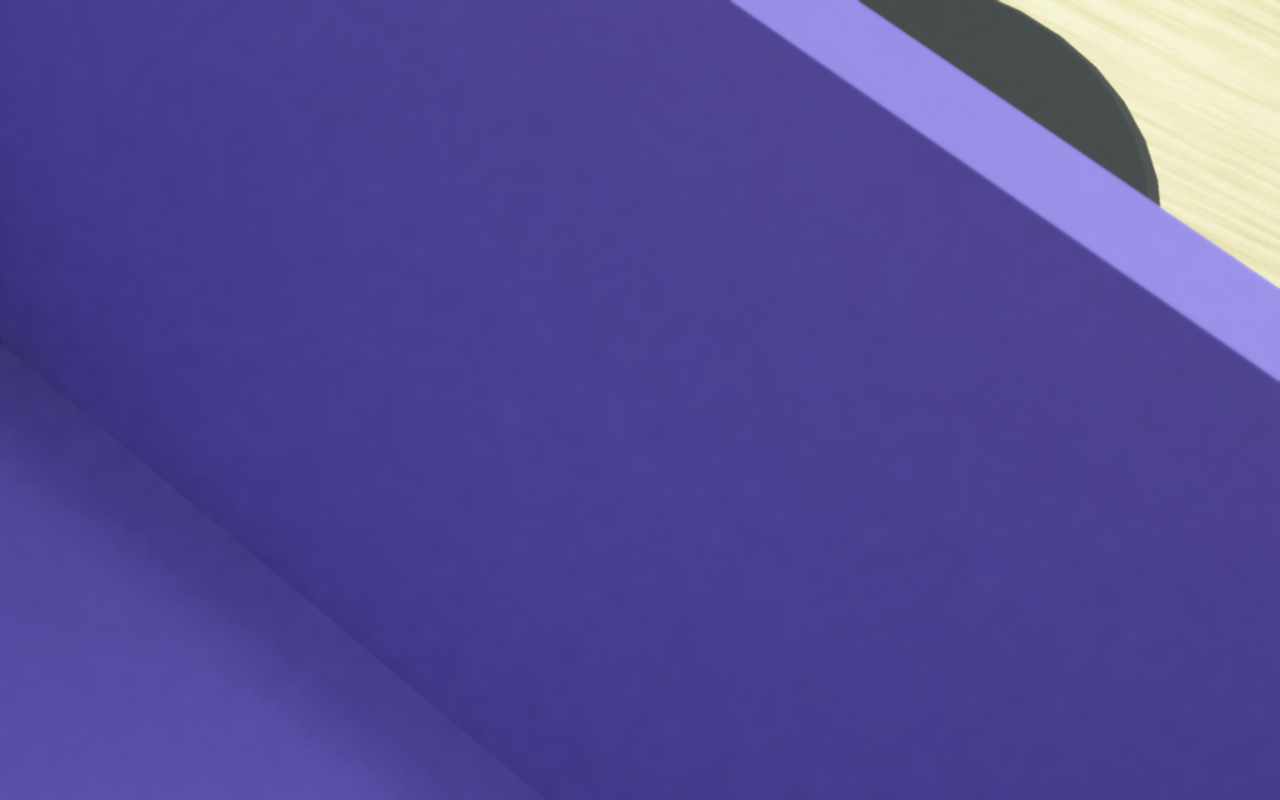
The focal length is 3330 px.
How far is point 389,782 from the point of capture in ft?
1.724

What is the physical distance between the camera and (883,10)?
47.1 cm

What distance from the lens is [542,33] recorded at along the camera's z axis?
363 mm

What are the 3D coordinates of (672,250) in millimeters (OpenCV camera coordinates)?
(4, -17, 374)

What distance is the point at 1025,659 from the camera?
1.238 ft

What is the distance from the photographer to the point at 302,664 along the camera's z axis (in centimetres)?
53.7

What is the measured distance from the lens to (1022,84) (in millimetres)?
464

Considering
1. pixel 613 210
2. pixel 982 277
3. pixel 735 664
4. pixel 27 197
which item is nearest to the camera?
pixel 982 277

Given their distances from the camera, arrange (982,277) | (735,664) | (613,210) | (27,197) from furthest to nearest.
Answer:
(27,197) > (735,664) > (613,210) > (982,277)

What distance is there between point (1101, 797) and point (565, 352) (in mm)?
85

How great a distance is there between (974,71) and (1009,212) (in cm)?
14.8

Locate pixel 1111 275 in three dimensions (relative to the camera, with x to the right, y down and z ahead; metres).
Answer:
(0.044, -0.012, 0.315)

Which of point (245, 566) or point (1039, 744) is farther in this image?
point (245, 566)

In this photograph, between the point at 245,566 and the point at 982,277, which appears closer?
the point at 982,277

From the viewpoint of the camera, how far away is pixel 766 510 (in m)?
0.400

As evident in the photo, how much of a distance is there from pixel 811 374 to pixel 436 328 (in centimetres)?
8.0

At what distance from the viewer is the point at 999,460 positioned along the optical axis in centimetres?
35.2

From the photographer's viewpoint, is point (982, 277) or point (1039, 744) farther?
point (1039, 744)

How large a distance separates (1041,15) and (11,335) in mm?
198

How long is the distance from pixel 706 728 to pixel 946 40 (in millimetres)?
102

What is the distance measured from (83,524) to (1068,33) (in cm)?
20.2

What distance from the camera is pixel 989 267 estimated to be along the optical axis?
1.080 ft

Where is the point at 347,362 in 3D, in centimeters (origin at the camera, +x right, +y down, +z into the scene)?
(-4.1, -0.5, 46.5)
